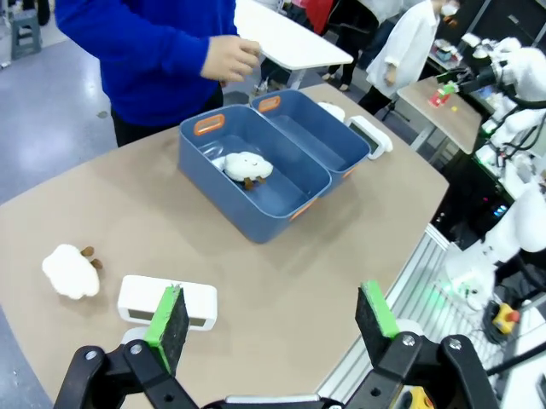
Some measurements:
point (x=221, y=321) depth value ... 18 in
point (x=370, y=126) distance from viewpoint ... 34 in
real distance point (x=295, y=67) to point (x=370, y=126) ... 19 in
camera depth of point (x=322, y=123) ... 31 in
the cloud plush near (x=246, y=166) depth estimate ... 24 in
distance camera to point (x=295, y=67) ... 46 in
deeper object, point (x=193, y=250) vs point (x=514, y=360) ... point (x=514, y=360)
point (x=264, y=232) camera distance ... 21 in
